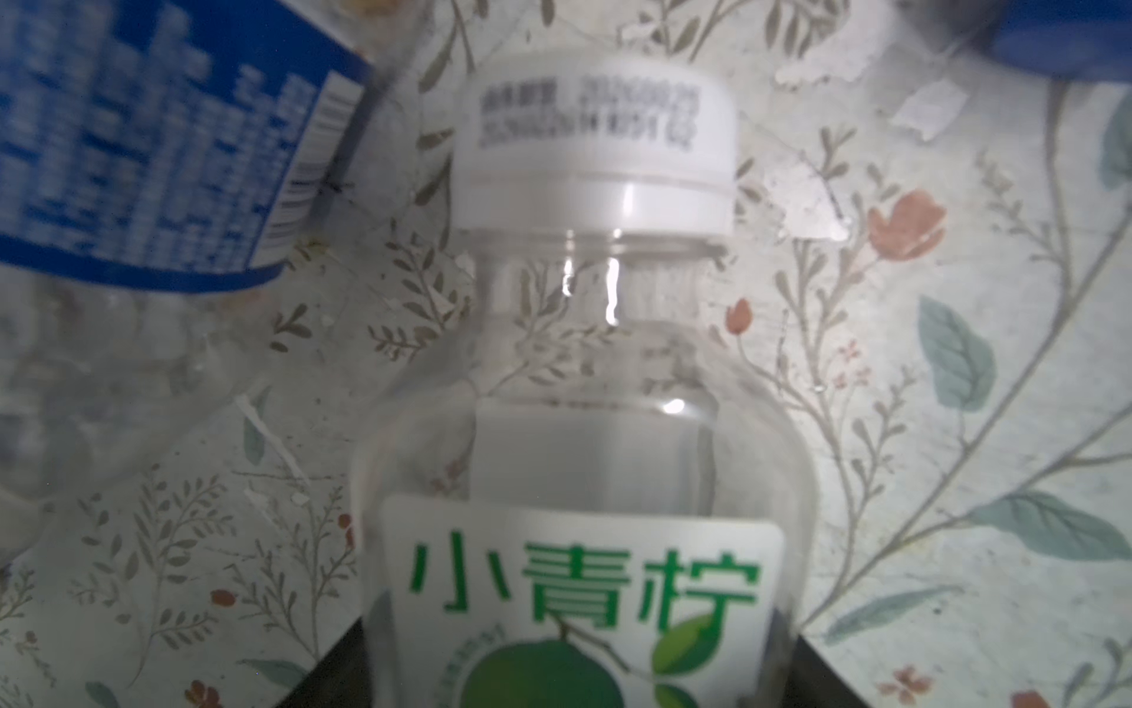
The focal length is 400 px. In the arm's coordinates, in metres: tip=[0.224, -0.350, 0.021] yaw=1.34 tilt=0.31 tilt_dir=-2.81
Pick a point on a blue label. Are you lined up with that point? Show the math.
Blue label: at (174, 111)
Spot straight below the gripper: (571, 554)
Offset right in the picture ≈ -0.041 m
Offset up in the picture ≈ 0.086 m
Picture right, in the arm's axes = (cos(yaw), sin(yaw)) = (cos(1.34), sin(1.34)) = (0.229, 0.973)
Picture up, in the arm's axes = (-sin(yaw), cos(yaw)) = (-0.973, 0.229)
Move = offset right × picture right + offset up × picture up = -0.041 × (0.229, 0.973) + 0.086 × (-0.973, 0.229) = (-0.093, -0.020) m
Goal = tip + move = (0.224, -0.350) + (-0.093, -0.020) = (0.131, -0.370) m
Length of the move = √((-0.093)² + (-0.020)²) = 0.095 m
Lined up (within 0.02 m)? 0.095 ≥ 0.02, so no
